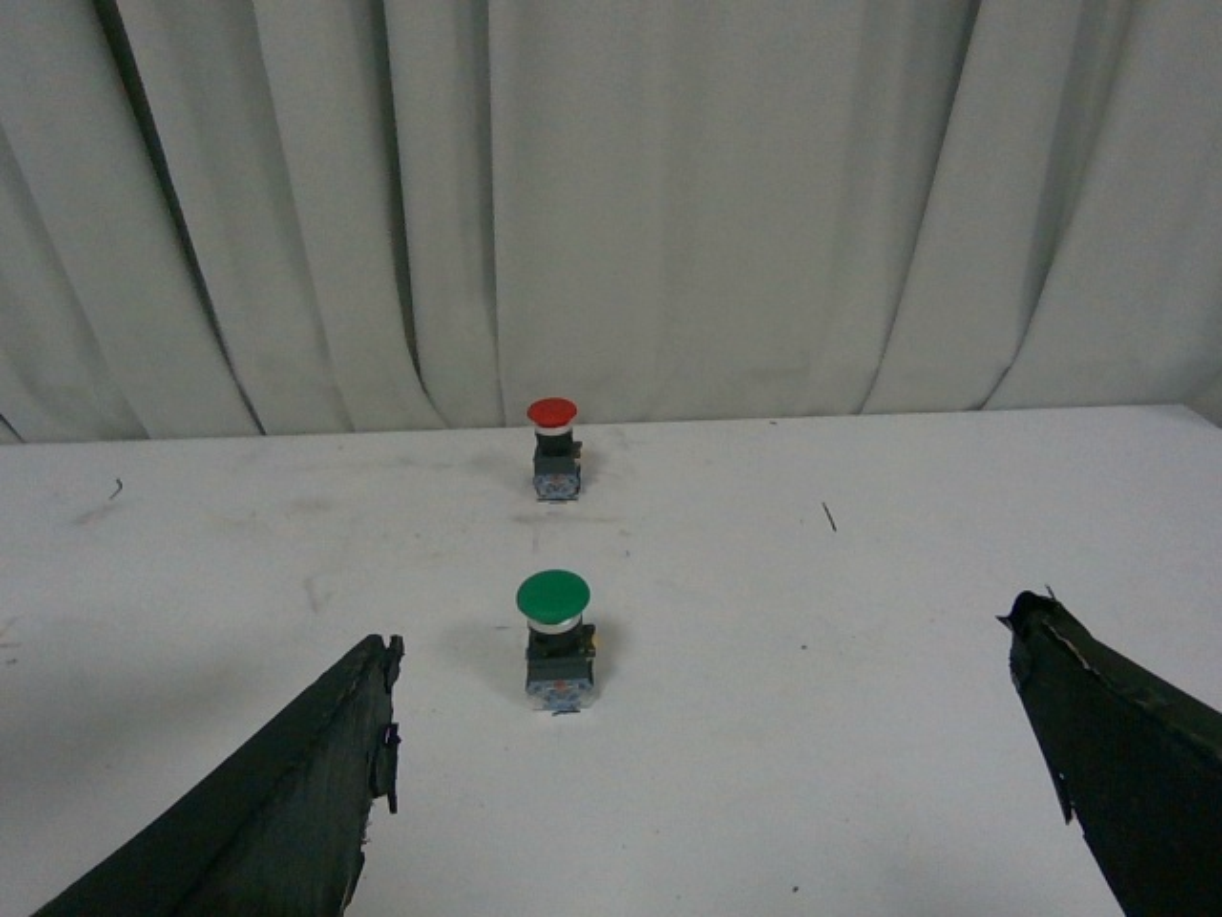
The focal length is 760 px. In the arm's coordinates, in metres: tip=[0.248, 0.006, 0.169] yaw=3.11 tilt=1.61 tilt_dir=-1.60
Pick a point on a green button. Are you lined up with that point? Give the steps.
Green button: pixel (556, 640)
Spot straight below the gripper: below the image
Offset right in the image ≈ -0.044 m
Offset up in the image ≈ 0.230 m
Image right, in the arm's axes = (cos(yaw), sin(yaw)) = (cos(3.11), sin(3.11)) = (-1.000, 0.032)
Image up, in the arm's axes = (-sin(yaw), cos(yaw)) = (-0.032, -1.000)
Move = offset right * image right + offset up * image up = -0.044 * (-1.000, 0.032) + 0.230 * (-0.032, -1.000) = (0.037, -0.231) m
Target = tip + move = (0.248, 0.006) + (0.037, -0.231) = (0.285, -0.225) m
Distance to move = sqrt(0.037^2 + (-0.231)^2) = 0.234 m
Lined up (within 0.02 m)? 0.234 >= 0.02, so no
